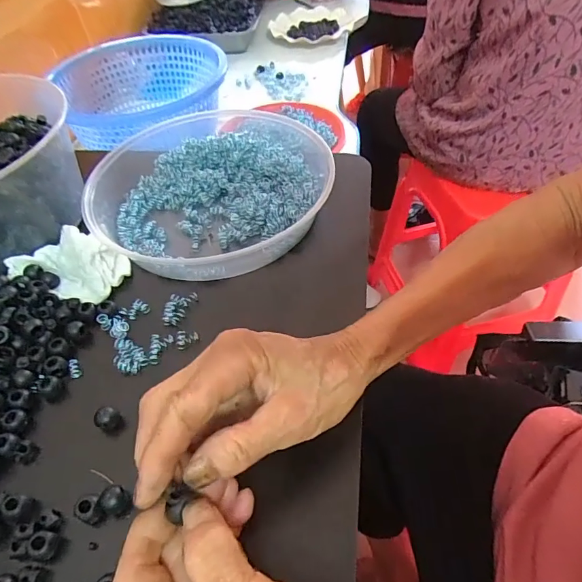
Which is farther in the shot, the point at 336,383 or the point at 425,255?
the point at 425,255

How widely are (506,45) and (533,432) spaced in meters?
0.54

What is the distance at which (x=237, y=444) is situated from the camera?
0.20m

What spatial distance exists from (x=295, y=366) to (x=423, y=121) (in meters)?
0.74

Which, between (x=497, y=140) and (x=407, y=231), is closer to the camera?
(x=497, y=140)

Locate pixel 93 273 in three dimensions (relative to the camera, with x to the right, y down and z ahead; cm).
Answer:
(-16.1, -1.4, 34.7)

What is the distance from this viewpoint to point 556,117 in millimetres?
673

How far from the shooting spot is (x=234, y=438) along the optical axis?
0.20m

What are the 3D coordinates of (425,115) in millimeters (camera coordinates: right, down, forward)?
(254, -331, 803)

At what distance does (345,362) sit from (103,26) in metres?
1.18

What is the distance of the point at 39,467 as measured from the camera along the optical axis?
10.87 inches

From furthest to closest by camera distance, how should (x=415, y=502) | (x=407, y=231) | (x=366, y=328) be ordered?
1. (x=407, y=231)
2. (x=415, y=502)
3. (x=366, y=328)

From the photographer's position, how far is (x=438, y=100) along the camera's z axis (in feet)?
2.56

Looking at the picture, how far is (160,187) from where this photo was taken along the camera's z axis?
0.44 meters

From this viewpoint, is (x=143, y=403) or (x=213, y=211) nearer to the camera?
(x=143, y=403)

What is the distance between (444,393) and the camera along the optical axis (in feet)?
1.63

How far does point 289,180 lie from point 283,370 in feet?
0.84

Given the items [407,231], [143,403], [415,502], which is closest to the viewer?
[143,403]

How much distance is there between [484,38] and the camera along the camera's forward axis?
642 millimetres

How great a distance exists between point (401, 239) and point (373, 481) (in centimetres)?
92.5

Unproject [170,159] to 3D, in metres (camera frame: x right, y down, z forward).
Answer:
(-0.130, -0.142, 0.459)

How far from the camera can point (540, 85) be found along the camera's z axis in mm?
625
